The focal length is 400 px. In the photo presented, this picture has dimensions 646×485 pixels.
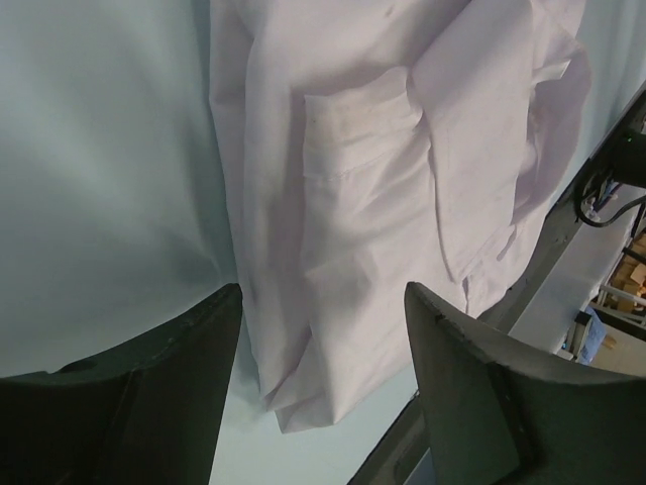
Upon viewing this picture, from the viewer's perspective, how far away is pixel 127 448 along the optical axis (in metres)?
0.066

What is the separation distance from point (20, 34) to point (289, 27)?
0.206ft

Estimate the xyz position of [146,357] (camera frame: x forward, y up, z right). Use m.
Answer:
(0.080, -0.023, -0.037)

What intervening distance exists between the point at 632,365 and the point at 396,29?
476.7cm

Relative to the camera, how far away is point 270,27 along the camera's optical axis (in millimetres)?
101

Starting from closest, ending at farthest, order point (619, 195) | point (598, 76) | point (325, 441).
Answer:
point (325, 441) < point (598, 76) < point (619, 195)

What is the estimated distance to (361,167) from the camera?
13.4 cm

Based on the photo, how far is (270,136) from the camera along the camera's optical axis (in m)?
0.118

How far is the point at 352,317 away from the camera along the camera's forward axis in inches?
6.38

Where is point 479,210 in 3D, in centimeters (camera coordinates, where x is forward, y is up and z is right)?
(20.0, 1.8, 7.8)

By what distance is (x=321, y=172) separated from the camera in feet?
0.417

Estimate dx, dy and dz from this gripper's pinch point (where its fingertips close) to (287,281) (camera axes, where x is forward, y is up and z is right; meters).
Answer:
(0.006, 0.004, -0.014)

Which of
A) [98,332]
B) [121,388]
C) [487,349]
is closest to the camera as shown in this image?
[121,388]

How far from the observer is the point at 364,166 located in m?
0.135

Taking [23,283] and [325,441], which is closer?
[23,283]

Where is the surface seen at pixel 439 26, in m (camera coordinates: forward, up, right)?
(0.152, 0.085, 0.044)

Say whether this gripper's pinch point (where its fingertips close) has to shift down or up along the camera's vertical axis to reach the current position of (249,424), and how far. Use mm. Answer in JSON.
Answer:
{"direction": "down", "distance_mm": 75}

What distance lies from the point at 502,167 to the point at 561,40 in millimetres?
97

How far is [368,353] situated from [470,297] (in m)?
0.106

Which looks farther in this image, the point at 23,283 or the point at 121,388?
the point at 23,283

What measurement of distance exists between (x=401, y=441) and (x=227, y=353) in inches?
11.83

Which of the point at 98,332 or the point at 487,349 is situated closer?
the point at 487,349

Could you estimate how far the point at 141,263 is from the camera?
0.426 ft

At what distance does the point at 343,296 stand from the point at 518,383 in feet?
0.322

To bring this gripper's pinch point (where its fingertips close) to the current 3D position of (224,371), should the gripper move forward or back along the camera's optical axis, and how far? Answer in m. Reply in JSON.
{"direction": "back", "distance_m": 0.025}

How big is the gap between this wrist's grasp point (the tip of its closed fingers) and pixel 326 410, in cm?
6.1

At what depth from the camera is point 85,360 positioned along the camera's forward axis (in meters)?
0.079
